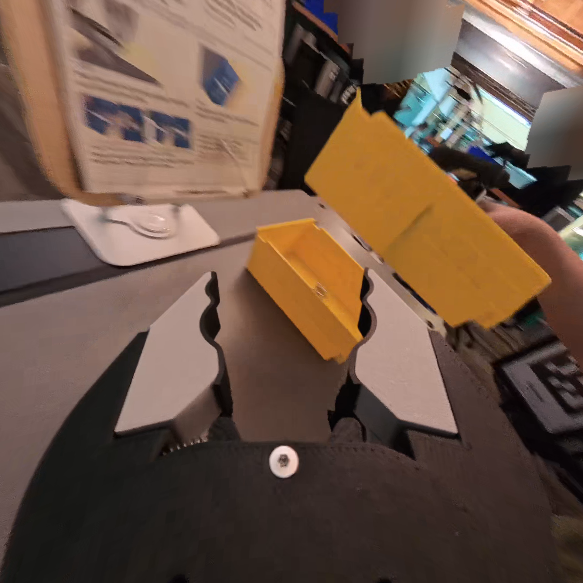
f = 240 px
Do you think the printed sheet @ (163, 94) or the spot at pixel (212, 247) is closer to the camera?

printed sheet @ (163, 94)

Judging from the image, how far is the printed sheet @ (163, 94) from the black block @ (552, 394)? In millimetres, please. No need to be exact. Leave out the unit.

1120

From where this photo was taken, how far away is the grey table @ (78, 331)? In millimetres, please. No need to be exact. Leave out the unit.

309

